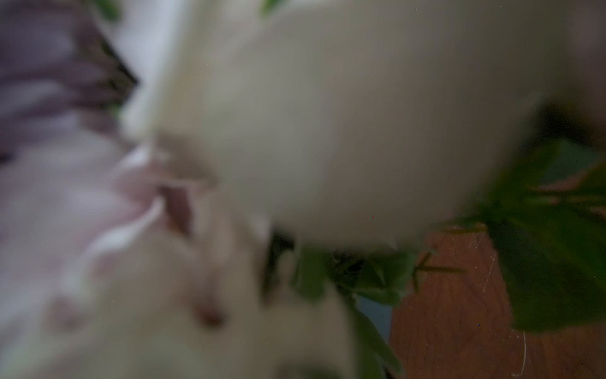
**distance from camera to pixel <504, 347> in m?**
roughly 0.236 metres

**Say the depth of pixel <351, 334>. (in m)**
roughly 0.066 metres

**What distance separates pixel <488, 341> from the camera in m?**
roughly 0.242 metres

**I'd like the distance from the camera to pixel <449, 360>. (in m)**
roughly 0.238 metres

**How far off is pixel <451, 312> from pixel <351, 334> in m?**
roughly 0.291 metres

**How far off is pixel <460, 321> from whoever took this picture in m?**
roughly 0.259 metres

